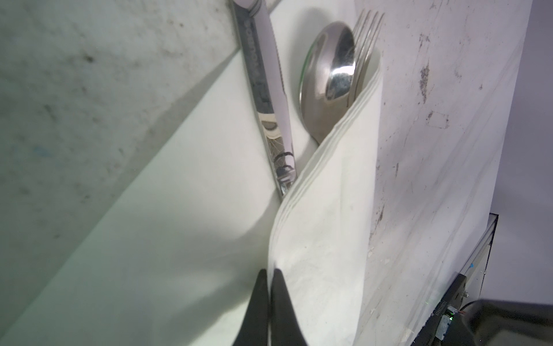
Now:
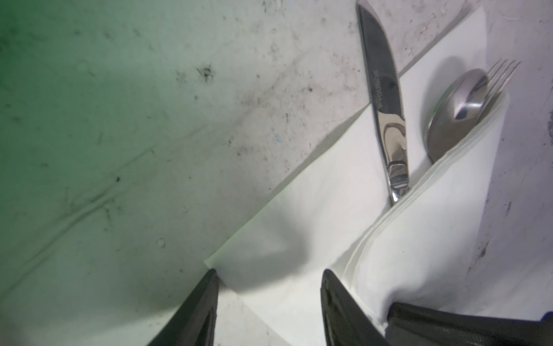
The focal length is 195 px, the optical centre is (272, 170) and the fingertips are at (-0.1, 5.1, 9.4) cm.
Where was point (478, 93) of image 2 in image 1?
[347, 54]
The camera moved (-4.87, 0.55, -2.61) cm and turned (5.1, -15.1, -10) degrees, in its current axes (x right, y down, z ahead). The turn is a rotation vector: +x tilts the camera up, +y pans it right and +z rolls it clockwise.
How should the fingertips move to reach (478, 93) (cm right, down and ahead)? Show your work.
Same point in image 1: (347, 54)
Lens distortion: small
With the camera's turn undone = (347, 54) rotated by (-5.1, 15.1, 10) degrees = (430, 81)
Disparity in x = 430 - 478 = -48 px
Pixels from centre = 430 - 272 = 158 px
Depth = (focal length · move right - pixels from centre · move ahead) / disparity = (195 · (-4.87) - 158 · (-2.61)) / (-48) = (-949.65 - (-412.38)) / (-48) = -537.27 / (-48) = 11.2 cm
Right of the camera ≈ 12.0 cm
Down from the camera ≈ -4.1 cm
Offset = (right, down, depth) - fingertips = (12.0, -4.1, 11.2) - (-0.1, 5.1, 9.4) = (12.1, -9.2, 1.8) cm
If I closed now, would that point be between the fingertips? no
